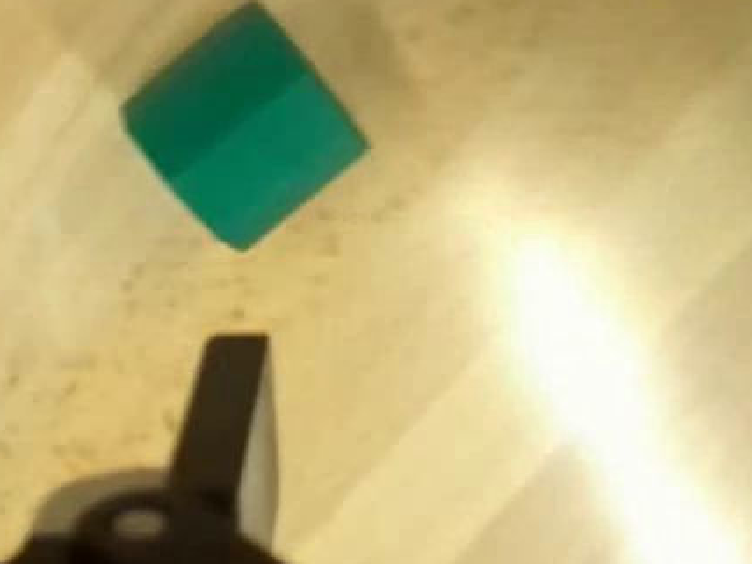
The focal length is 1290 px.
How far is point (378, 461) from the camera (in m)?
0.351
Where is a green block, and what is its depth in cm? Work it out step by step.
Position in the image: (239, 127)
Edge pixels: (183, 55), (303, 202)
Size in pixels = √((303 − 183)² + (202 − 55)²) = 190 px
Physical size ≈ 4.3 cm
Depth = focal length × physical size ÷ size in pixels = 1290 × 4.3 ÷ 190 = 29.2 cm
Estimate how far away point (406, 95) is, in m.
0.311
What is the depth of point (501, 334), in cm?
34.5
